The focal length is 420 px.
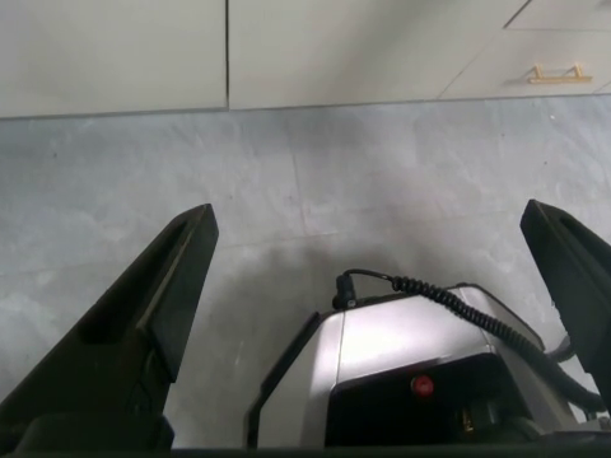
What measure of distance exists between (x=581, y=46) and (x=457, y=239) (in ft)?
1.371

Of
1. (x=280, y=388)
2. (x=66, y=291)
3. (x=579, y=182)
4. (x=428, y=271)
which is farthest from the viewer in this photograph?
(x=579, y=182)

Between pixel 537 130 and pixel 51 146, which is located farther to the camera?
pixel 537 130

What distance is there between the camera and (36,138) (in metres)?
0.756

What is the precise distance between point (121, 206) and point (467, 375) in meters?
0.637

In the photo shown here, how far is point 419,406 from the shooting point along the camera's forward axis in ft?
1.719

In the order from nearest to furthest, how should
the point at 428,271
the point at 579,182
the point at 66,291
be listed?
1. the point at 66,291
2. the point at 428,271
3. the point at 579,182

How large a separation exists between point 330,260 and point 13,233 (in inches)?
21.28

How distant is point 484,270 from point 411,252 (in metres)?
0.170

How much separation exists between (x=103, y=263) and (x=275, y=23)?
19.18 inches

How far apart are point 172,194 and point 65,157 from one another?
0.191 metres

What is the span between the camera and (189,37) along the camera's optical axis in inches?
21.11

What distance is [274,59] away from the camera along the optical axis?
609mm

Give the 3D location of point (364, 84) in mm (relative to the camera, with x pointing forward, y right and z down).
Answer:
(716, 103, -251)

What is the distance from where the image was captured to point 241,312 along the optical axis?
2.465 ft

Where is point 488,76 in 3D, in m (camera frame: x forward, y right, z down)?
(0.748, 0.342, -0.286)

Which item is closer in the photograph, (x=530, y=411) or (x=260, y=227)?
(x=530, y=411)

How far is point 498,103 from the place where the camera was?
3.120 ft

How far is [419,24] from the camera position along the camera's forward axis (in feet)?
1.858

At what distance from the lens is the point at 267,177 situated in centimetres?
81.9

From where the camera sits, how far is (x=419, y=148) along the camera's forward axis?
0.890m

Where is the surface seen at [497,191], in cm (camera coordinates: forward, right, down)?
(89.8, 43.1, -8.4)

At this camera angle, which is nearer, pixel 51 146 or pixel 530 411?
pixel 530 411
